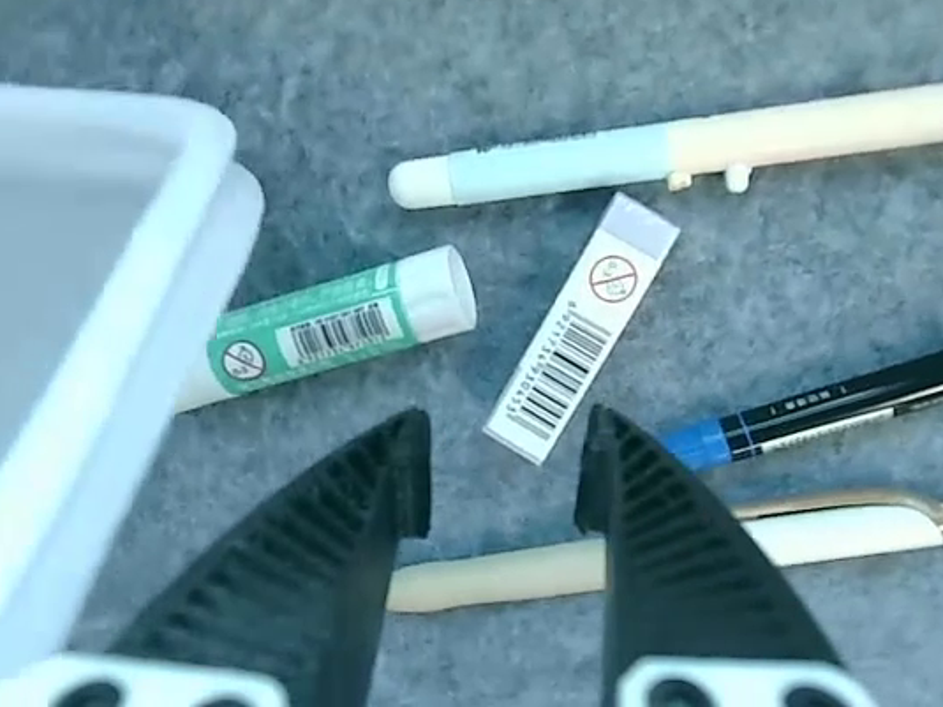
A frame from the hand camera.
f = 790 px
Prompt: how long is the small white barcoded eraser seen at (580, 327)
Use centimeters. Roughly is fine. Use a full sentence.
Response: From one end to the other, the small white barcoded eraser seen at (580, 327) is roughly 6 cm.

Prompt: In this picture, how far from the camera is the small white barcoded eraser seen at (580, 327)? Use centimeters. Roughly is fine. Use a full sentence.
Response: From the lens, the small white barcoded eraser seen at (580, 327) is about 17 cm away.

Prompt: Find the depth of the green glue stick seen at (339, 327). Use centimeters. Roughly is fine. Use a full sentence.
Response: Relative to the camera, the green glue stick seen at (339, 327) sits at a depth of 18 cm.

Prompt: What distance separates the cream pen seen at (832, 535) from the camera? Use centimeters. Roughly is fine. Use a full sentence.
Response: The cream pen seen at (832, 535) has a depth from the camera of 17 cm.

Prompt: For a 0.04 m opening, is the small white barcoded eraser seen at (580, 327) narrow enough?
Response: yes

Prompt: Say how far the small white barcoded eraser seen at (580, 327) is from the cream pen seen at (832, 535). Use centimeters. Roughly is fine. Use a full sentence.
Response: distance from the small white barcoded eraser seen at (580, 327) to the cream pen seen at (832, 535) is roughly 7 cm

